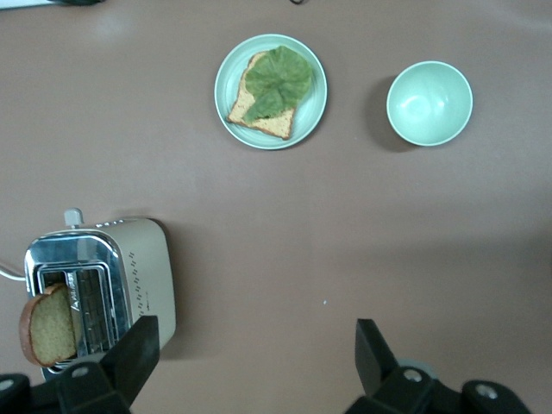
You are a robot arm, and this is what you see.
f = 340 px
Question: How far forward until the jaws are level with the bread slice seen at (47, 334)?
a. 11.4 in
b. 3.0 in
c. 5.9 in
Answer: a

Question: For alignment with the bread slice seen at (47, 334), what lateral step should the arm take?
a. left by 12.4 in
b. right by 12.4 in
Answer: a

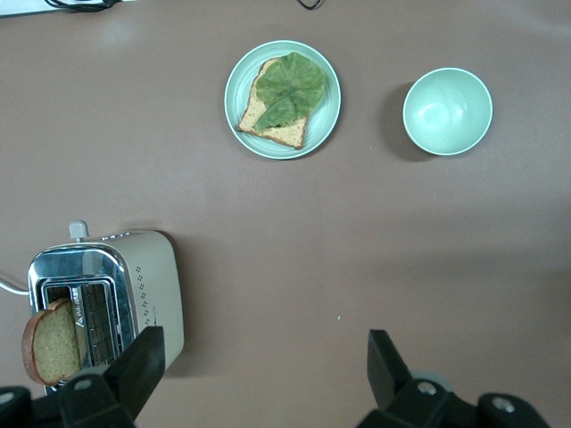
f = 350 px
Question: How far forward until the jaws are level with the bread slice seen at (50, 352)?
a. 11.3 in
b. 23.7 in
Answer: a

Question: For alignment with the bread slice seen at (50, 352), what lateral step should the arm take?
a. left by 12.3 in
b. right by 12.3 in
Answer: a

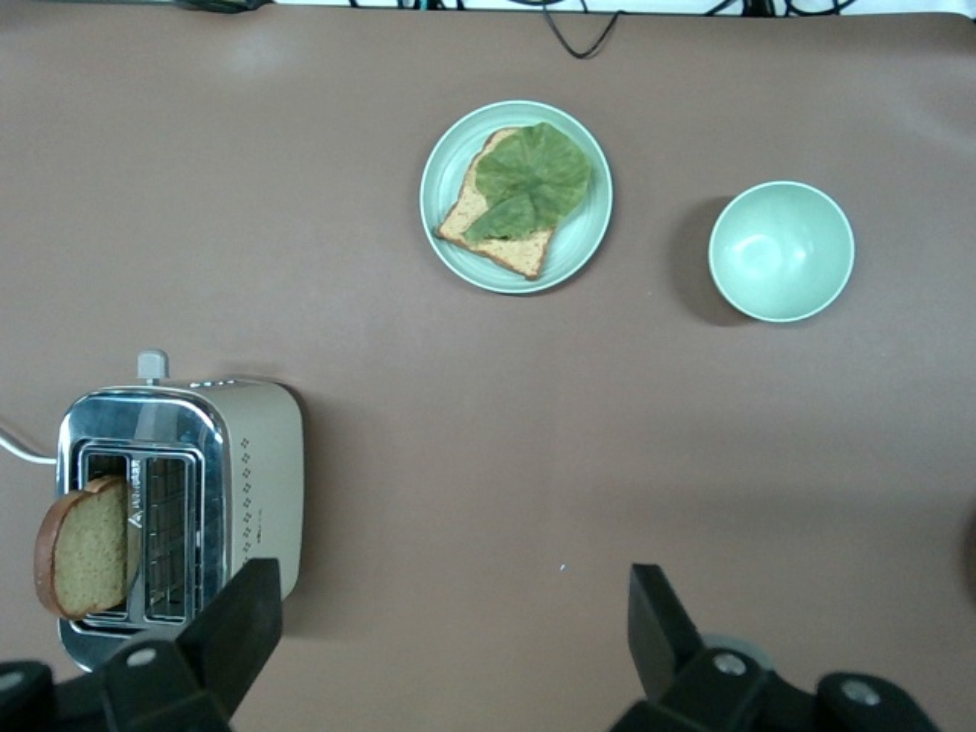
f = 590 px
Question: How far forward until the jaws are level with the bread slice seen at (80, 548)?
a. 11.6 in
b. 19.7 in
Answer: a

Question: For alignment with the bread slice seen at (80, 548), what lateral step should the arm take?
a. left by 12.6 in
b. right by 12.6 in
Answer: a

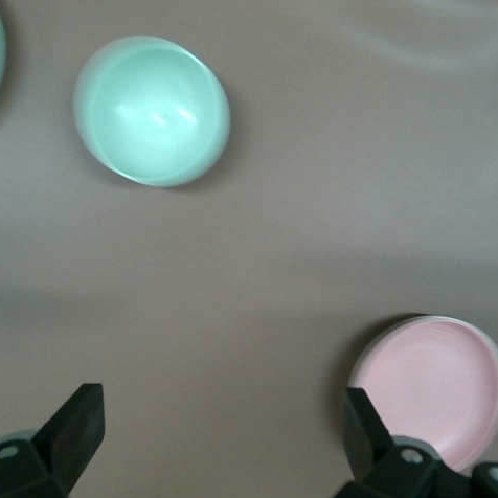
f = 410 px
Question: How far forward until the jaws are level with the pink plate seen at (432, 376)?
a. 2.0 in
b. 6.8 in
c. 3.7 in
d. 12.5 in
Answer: d

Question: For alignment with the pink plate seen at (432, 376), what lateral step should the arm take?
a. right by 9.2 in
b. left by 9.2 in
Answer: a

